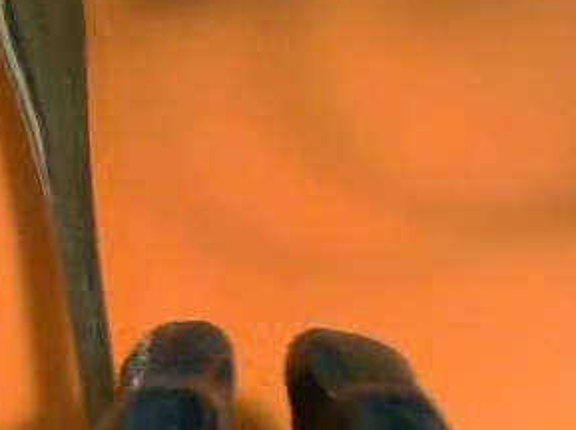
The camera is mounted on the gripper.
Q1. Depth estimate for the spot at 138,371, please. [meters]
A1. 0.084 meters

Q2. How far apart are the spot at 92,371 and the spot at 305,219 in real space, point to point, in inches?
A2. 1.7 inches

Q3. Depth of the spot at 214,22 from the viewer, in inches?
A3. 6.1 inches

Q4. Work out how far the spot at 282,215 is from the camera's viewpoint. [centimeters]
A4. 13.5 centimeters

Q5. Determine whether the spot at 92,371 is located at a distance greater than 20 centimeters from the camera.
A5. no

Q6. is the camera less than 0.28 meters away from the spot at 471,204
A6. yes

